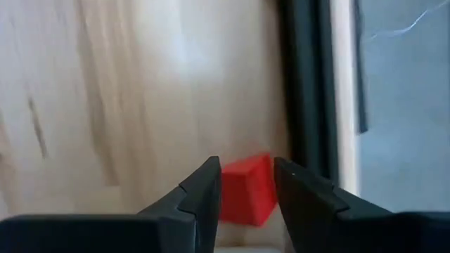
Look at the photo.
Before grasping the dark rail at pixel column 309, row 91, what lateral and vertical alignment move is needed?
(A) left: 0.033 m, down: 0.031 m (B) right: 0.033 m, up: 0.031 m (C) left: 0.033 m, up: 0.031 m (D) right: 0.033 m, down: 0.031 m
B
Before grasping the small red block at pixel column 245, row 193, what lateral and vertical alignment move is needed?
left: 0.001 m, down: 0.018 m
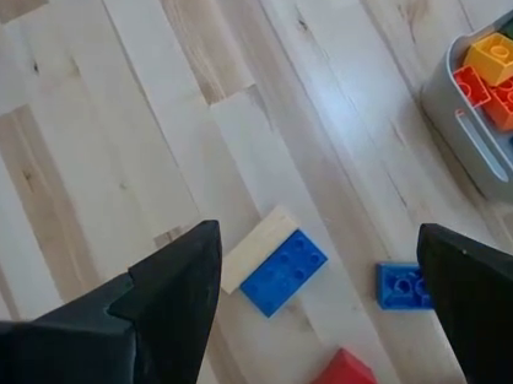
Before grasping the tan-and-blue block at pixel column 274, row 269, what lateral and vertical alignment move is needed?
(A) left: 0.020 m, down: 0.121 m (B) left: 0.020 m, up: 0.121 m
A
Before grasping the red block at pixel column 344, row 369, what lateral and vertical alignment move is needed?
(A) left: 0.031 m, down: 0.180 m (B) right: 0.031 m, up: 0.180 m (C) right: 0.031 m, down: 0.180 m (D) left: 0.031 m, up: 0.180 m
C
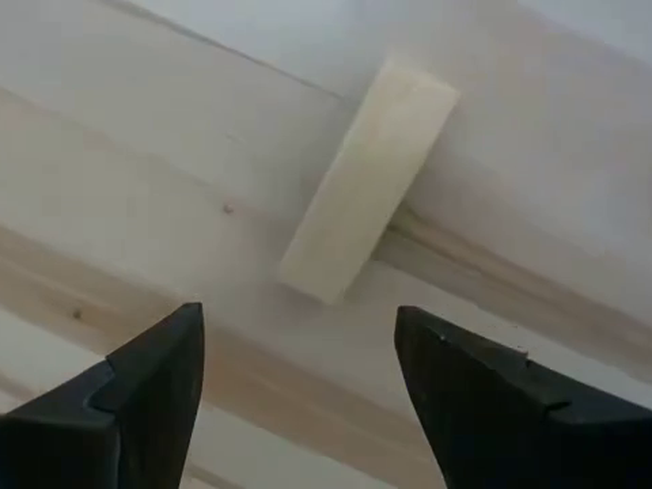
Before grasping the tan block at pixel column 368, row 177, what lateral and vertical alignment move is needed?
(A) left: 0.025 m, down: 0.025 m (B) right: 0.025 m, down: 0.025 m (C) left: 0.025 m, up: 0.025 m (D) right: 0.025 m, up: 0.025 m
D
